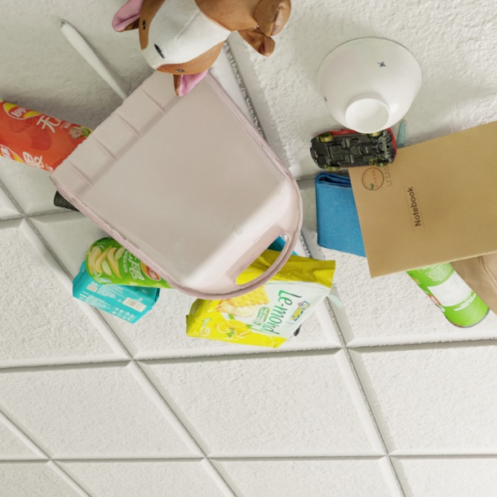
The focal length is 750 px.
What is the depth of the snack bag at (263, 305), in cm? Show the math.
Edges: (186, 332), (335, 264)
Actual size across the line of sight ≈ 23.6 cm
Apparent size = √((335 − 186)² + (332 − 264)²) = 164 px
Distance = focal length × actual size ÷ apparent size = 750 × 23.6 ÷ 164 = 107.9 cm
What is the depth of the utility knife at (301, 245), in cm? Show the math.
Edges: (272, 243), (345, 305)
Actual size across the line of sight ≈ 14.2 cm
Apparent size = √((345 − 272)² + (305 − 243)²) = 96 px
Distance = focal length × actual size ÷ apparent size = 750 × 14.2 ÷ 96 = 110.9 cm
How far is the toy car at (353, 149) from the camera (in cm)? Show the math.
Edges: (310, 152), (396, 143)
Actual size across the line of sight ≈ 10.6 cm
Apparent size = √((396 − 310)² + (152 − 143)²) = 86 px
Distance = focal length × actual size ÷ apparent size = 750 × 10.6 ÷ 86 = 92.4 cm
